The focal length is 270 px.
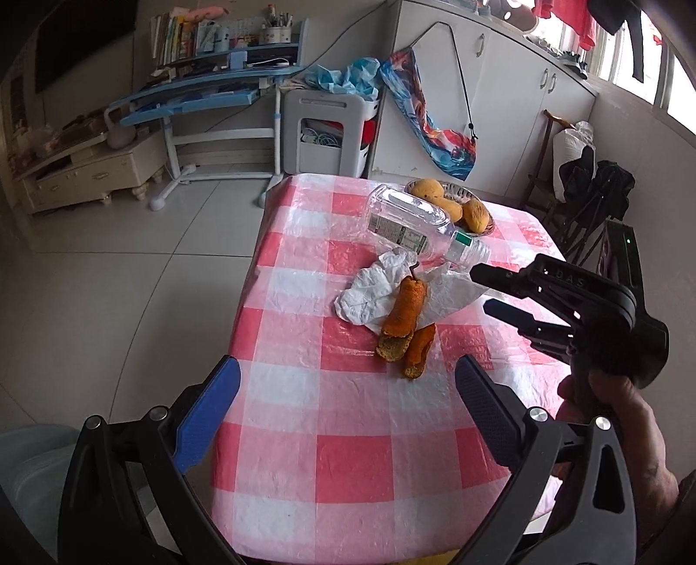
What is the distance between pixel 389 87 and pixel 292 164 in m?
0.56

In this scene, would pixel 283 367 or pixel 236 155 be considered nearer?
pixel 283 367

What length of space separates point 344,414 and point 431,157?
3.866 feet

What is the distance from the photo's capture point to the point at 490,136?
1021 mm

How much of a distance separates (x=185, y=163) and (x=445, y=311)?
5.400ft

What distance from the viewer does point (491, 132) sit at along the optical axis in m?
1.01

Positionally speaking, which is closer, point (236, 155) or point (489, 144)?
point (489, 144)

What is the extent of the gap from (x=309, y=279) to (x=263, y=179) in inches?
45.22

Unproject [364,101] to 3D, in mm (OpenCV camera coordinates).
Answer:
(72, -703, 869)

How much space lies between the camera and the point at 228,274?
81.9 centimetres

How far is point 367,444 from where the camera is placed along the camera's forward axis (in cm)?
17.2

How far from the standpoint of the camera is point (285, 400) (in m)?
0.19

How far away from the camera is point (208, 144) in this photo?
4.022 ft

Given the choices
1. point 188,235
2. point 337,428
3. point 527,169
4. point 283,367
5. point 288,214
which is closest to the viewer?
point 337,428

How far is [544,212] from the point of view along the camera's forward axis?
1184mm

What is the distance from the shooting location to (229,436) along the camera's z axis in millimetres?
160

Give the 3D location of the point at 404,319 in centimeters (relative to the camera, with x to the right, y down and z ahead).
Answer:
(5.1, 3.2, 23.1)

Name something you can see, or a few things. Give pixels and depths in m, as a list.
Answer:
- fruit basket (453, 188): 0.428 m
- plastic bottle (418, 224): 0.284 m
